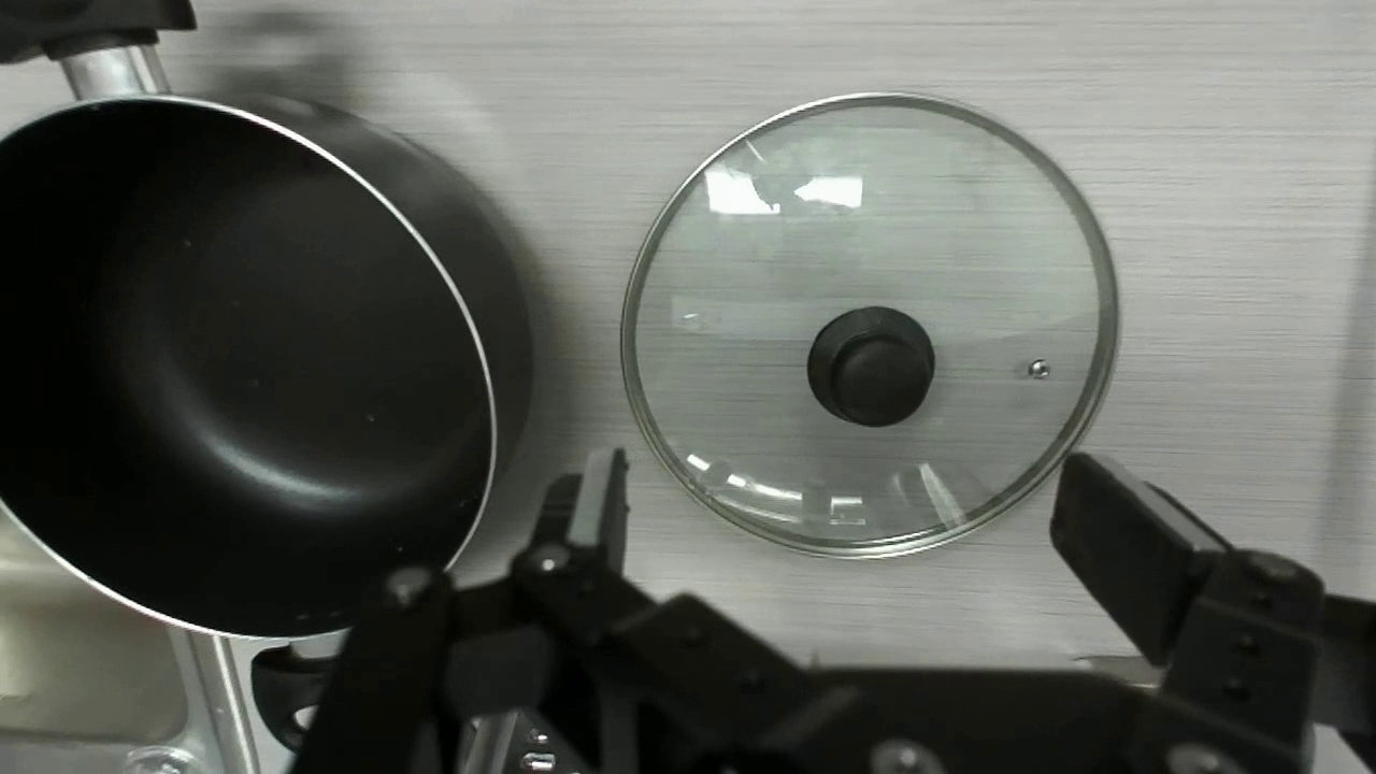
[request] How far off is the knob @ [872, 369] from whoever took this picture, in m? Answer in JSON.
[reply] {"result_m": 0.355}
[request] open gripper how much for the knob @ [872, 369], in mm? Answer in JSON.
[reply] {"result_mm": 57}
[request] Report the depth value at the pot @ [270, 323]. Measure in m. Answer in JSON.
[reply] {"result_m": 0.435}
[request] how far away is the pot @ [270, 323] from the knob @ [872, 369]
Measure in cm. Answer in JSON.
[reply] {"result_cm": 32.4}
